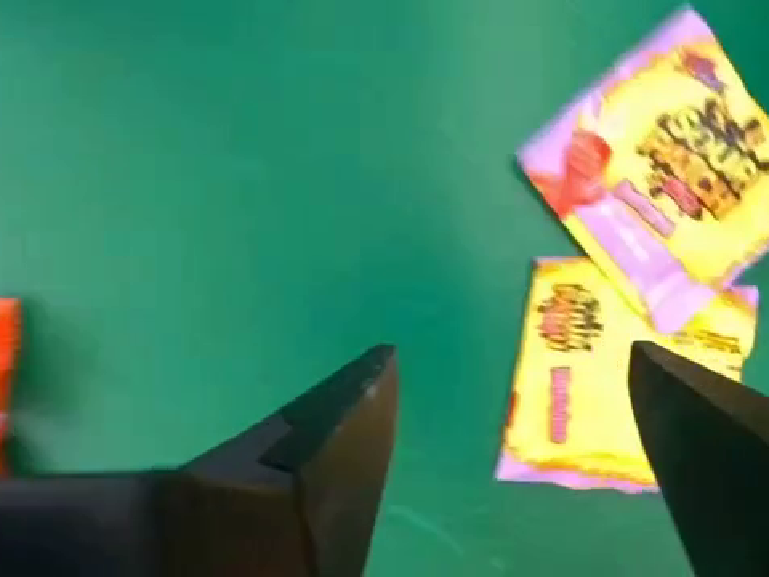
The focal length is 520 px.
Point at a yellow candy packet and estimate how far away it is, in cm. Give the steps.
Pixel: (678, 185)
Edges: (599, 82), (752, 263)
Size in pixels = sqrt((752 - 599)^2 + (263 - 82)^2) = 237 px
Real size: about 8.1 cm
Depth = focal length * real size / size in pixels = 520 * 8.1 / 237 = 17.8 cm
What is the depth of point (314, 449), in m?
0.064
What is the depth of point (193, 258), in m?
0.171
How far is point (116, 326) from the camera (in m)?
0.170
